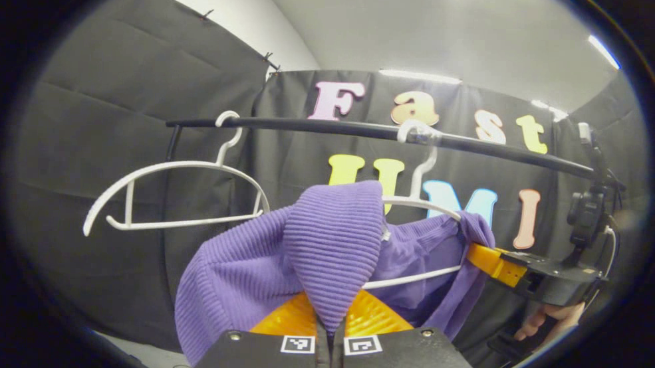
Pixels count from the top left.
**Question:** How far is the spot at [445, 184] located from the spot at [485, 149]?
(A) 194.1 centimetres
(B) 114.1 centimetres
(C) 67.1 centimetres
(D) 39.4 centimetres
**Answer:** C

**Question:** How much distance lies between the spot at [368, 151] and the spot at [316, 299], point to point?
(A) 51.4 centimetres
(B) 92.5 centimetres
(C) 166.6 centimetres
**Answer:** B

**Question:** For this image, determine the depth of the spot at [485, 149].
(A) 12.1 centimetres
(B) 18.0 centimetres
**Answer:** B

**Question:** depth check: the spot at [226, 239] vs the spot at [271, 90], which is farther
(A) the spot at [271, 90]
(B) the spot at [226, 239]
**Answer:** A

